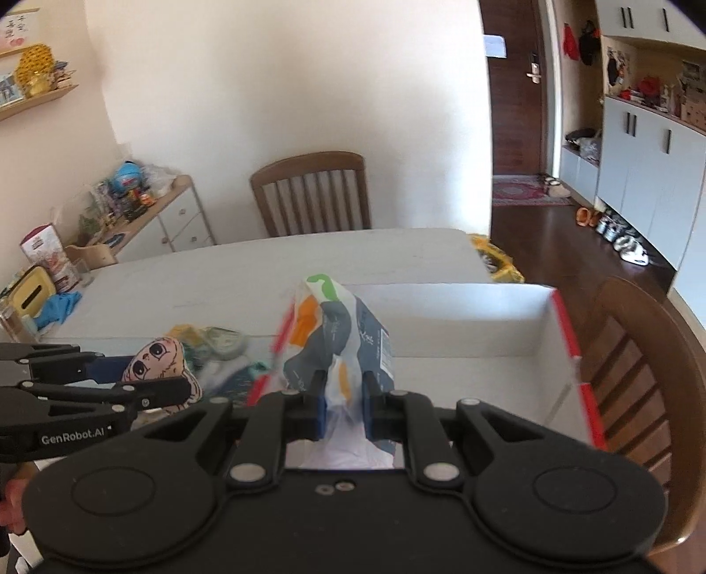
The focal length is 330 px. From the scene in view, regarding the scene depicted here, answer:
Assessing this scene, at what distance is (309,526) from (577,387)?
0.257 meters

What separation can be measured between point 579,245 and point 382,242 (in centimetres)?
187.0

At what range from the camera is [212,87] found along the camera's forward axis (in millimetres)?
1015

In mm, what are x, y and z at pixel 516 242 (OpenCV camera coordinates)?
(1080, -382, 1869)

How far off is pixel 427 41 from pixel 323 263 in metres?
0.964

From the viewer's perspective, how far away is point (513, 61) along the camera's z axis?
1.928 metres

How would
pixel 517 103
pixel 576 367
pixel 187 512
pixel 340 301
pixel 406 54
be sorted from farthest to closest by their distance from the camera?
pixel 517 103 → pixel 406 54 → pixel 576 367 → pixel 340 301 → pixel 187 512

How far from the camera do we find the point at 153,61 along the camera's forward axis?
35.72 inches

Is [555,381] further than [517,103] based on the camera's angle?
No

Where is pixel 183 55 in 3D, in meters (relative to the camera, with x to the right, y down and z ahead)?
(-0.653, -0.985, 0.910)

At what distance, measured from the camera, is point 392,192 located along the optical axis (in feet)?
4.225

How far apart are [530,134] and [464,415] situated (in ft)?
10.395

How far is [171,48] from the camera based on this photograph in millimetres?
882

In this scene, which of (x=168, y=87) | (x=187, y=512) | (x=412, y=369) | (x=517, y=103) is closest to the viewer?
(x=187, y=512)

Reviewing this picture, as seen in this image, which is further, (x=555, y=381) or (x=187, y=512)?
(x=555, y=381)

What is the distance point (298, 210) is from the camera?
50.91 inches

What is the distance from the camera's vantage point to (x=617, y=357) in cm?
41.6

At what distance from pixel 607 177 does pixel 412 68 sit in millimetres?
1736

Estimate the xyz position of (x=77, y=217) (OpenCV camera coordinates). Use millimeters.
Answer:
(-998, -314, 881)

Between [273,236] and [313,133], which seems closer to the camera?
[313,133]

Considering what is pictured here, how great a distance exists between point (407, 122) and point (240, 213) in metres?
0.811

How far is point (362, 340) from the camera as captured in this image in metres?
0.140

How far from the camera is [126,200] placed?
3.537 ft
